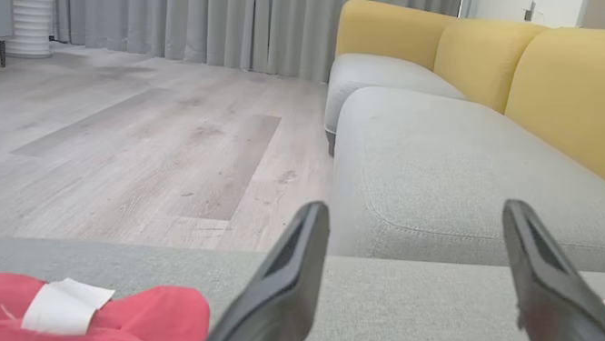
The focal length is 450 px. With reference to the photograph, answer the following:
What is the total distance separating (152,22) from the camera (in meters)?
3.568

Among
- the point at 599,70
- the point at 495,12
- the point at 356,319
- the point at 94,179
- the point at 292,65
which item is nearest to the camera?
the point at 356,319

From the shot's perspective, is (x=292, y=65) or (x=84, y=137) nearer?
(x=84, y=137)

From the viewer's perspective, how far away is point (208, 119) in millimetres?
2171

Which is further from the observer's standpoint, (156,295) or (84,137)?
(84,137)

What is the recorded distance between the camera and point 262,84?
3156 mm

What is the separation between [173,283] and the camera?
358 mm

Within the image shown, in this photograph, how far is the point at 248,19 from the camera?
3516mm

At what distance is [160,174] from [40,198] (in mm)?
320

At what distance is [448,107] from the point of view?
126.5cm

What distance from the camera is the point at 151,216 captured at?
124.3cm

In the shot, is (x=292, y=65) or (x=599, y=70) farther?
(x=292, y=65)

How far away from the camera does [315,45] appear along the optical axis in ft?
11.585

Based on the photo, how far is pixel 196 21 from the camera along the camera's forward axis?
11.629 feet

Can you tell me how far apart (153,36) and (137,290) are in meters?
3.547

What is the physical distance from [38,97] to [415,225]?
2076 mm

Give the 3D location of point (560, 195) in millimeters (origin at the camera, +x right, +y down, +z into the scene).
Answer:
(419, 40, 658)

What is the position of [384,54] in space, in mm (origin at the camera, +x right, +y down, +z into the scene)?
(499, -711, 2689)

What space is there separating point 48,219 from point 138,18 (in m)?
2.731

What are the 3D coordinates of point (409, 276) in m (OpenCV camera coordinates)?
(0.093, 0.094, 0.381)

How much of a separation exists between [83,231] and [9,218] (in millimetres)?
176

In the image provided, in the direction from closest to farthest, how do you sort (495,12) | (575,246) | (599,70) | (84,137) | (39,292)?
(39,292), (575,246), (599,70), (84,137), (495,12)

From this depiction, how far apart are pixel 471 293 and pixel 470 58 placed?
182.6 cm
